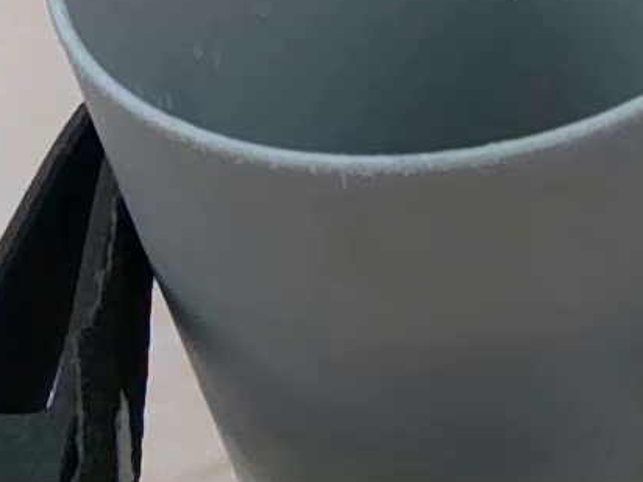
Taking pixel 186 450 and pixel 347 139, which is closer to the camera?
pixel 347 139

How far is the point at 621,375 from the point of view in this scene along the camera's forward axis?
3.49 inches

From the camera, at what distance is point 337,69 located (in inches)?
5.22

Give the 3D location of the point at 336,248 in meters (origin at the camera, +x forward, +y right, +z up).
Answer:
(0.073, 0.001, 0.000)

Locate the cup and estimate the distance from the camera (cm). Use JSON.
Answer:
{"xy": [423, 231], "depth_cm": 7.0}

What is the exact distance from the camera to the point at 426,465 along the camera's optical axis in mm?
93

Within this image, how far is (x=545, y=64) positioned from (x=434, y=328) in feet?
0.205

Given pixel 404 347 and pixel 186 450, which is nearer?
pixel 404 347

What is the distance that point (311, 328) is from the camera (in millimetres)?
82

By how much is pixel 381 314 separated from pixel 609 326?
0.062 feet

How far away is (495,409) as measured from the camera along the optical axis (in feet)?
0.283

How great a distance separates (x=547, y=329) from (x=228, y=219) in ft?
0.084

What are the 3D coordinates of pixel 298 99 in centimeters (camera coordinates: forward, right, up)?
(13.3, -0.3, 1.9)

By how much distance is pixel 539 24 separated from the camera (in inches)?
4.93

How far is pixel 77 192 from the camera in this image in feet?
0.340

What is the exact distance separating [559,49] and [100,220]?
62 mm

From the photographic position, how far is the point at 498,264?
72mm
